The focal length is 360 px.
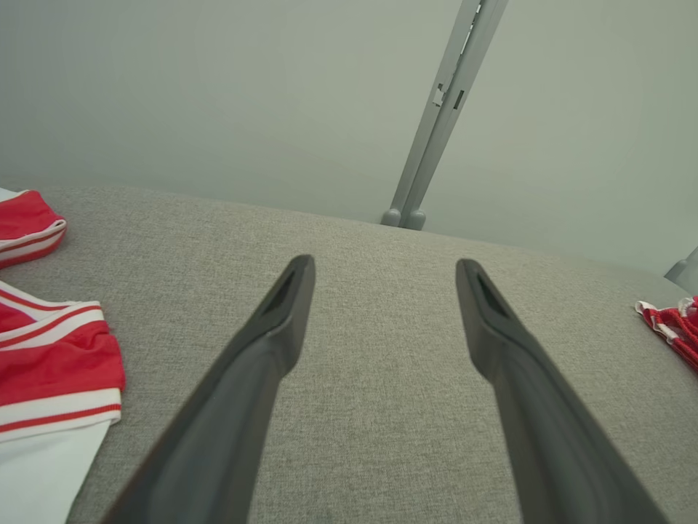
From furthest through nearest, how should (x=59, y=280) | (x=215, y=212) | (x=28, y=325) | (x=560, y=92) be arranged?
(x=560, y=92), (x=215, y=212), (x=59, y=280), (x=28, y=325)

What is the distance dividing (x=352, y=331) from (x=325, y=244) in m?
0.107

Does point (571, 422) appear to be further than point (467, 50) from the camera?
No

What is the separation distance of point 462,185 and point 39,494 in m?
0.720

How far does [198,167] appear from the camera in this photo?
0.558 m

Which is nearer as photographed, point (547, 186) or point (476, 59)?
point (476, 59)

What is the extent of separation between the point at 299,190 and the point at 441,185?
0.947ft

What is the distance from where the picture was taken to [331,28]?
1.553ft

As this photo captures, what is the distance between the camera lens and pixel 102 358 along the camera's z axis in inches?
7.42

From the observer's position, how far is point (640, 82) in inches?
23.63

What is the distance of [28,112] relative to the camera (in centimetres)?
44.9

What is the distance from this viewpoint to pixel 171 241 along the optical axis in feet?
0.929

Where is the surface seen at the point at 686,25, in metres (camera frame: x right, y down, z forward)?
(0.595, -0.420, 0.537)

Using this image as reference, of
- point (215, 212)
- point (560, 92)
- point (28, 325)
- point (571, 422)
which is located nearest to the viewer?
point (571, 422)

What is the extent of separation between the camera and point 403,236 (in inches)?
15.18

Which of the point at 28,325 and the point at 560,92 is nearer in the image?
the point at 28,325

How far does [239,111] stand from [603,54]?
2.054ft

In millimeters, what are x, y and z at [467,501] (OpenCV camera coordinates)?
(63, 129, 184)

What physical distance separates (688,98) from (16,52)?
1.096 m

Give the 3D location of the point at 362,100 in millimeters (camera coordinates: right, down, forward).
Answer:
(21, -258, 553)

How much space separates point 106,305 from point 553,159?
77.8cm

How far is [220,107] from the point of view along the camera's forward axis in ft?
1.660

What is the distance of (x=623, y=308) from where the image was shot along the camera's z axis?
382 millimetres
